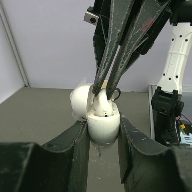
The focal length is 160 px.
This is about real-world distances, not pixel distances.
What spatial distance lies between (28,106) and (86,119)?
0.694 meters

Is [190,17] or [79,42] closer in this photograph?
[190,17]

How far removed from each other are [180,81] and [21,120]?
60.6 centimetres

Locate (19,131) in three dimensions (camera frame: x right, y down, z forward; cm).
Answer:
(-28.7, 13.4, 59.3)

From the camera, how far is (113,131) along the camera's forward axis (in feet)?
0.358

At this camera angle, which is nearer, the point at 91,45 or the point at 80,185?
the point at 80,185

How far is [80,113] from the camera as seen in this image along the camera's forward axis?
0.113 metres

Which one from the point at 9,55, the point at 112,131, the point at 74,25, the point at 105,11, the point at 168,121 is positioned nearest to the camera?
the point at 112,131

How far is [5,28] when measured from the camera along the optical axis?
82.1 centimetres

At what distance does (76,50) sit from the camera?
811 mm

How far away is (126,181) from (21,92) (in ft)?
2.963

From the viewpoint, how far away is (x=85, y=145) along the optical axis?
9.9cm

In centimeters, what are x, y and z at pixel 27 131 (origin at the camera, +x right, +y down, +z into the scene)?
(-25.6, 13.1, 59.2)

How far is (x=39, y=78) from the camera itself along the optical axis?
0.956 meters

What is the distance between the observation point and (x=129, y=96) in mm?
738

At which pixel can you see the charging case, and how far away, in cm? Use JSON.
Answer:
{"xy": [102, 129], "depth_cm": 10.7}

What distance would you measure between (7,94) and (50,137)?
474 mm

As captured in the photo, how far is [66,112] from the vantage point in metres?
0.668
